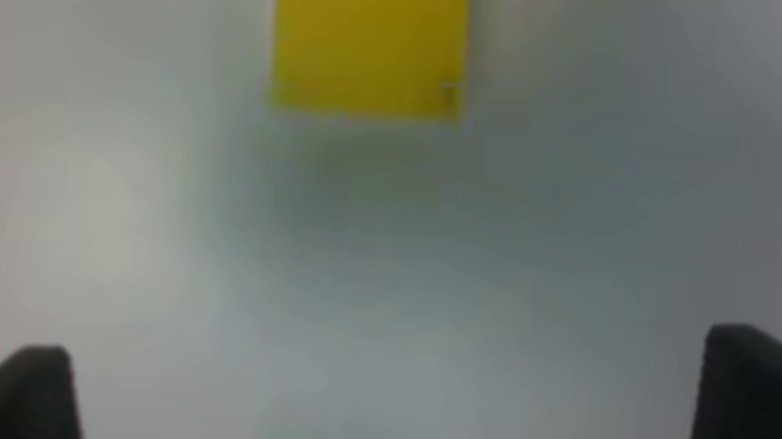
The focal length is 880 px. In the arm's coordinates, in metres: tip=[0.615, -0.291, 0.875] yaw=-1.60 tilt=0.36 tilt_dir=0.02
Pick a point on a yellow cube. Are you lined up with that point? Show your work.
Yellow cube: pixel (375, 12)
Where the gripper would land: (351, 260)
Error right in the image ≈ 0.003 m
Error up in the image ≈ 0.058 m
Image right, in the arm's axes = (cos(yaw), sin(yaw)) = (cos(-1.60), sin(-1.60)) = (-0.029, -1.000)
Image up, in the arm's axes = (-sin(yaw), cos(yaw)) = (1.000, -0.029)
Move = error right · image right + error up · image up = 0.003 · (-0.029, -1.000) + 0.058 · (1.000, -0.029) = (0.058, -0.005) m
Goal = tip + move = (0.615, -0.291) + (0.058, -0.005) = (0.673, -0.296) m
Length of the move = √(0.058² + (-0.005)²) = 0.058 m
Lined up (within 0.02 m)? 0.058 ≥ 0.02, so no
